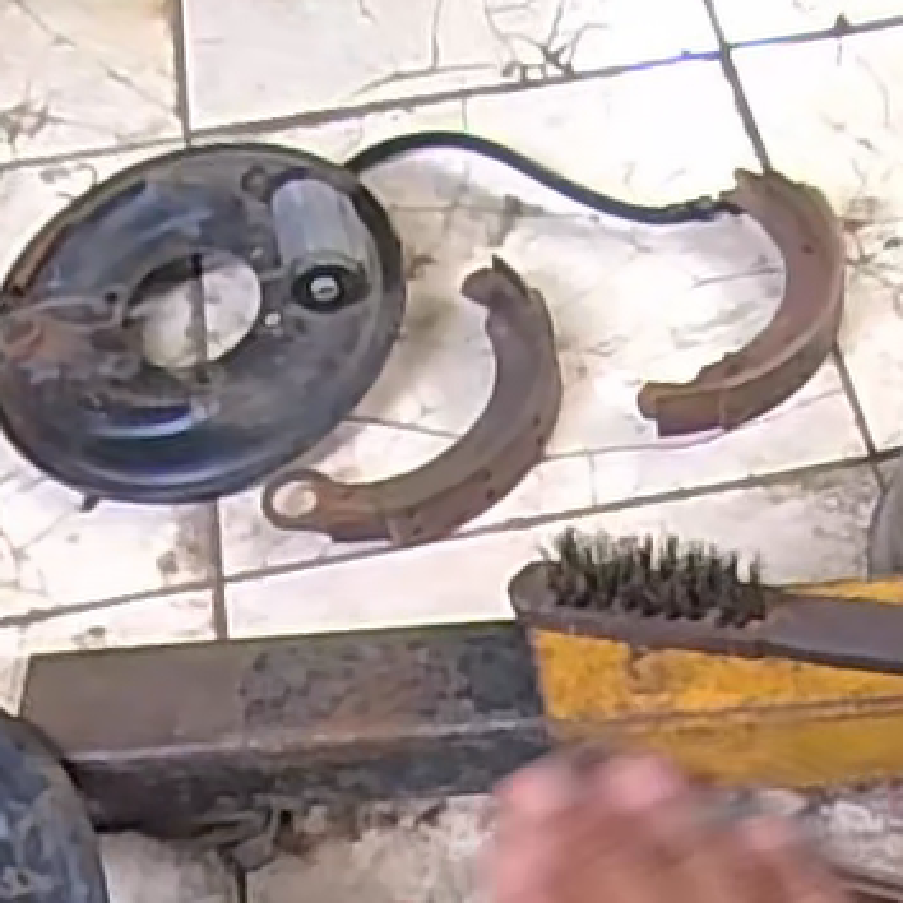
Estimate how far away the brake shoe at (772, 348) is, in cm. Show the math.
Edge pixels: (781, 173), (665, 437)
Physical span across the view ≈ 18.9 cm
Apparent span = √((781 − 665)² + (437 − 173)²) = 288 px
Focal length ≈ 1540 px
Distance from the camera = focal length × physical span ÷ apparent span = 1540 × 18.9 ÷ 288 = 101.1 cm
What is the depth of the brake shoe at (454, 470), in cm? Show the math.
Edge pixels: (519, 273), (276, 527)
Physical span across the view ≈ 22.1 cm
Apparent span = √((519 − 276)² + (527 − 273)²) = 352 px
Distance from the camera = focal length × physical span ÷ apparent span = 1540 × 22.1 ÷ 352 = 96.7 cm
